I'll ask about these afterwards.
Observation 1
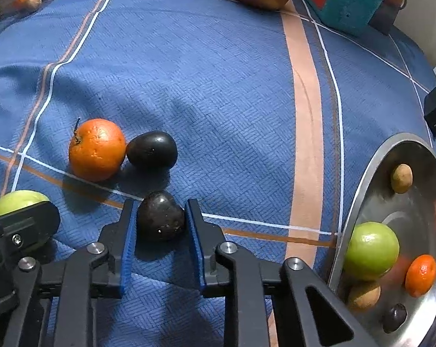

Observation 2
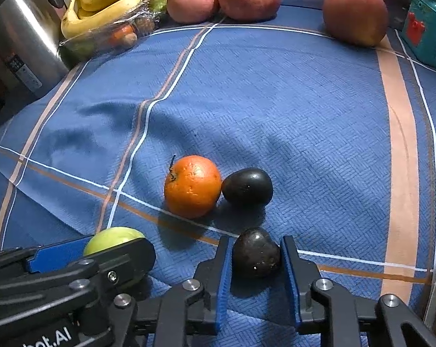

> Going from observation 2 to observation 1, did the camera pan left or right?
right
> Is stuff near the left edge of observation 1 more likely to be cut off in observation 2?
no
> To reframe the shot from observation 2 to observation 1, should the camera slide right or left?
right
